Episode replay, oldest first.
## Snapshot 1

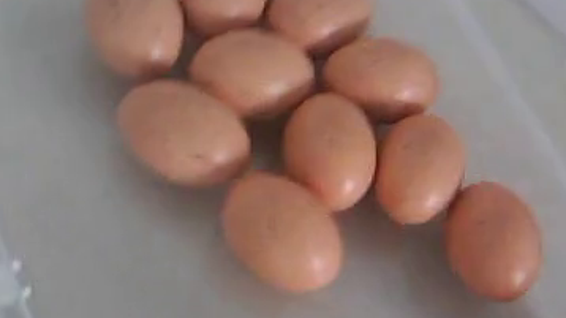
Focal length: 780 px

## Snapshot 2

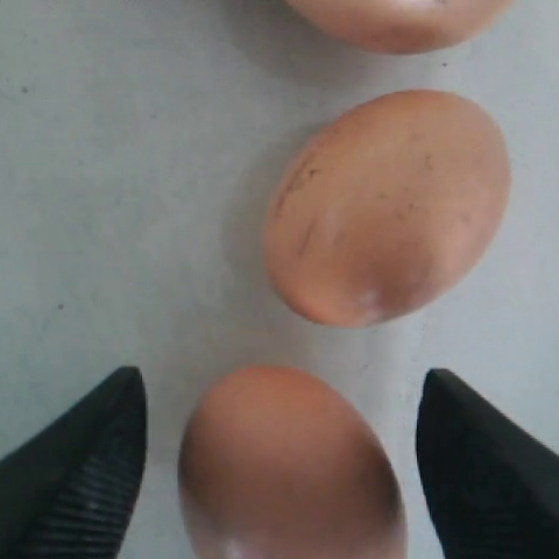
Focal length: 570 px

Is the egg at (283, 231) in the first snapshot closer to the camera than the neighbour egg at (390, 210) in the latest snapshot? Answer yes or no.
No
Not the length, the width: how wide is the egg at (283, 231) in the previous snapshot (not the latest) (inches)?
2.2 inches
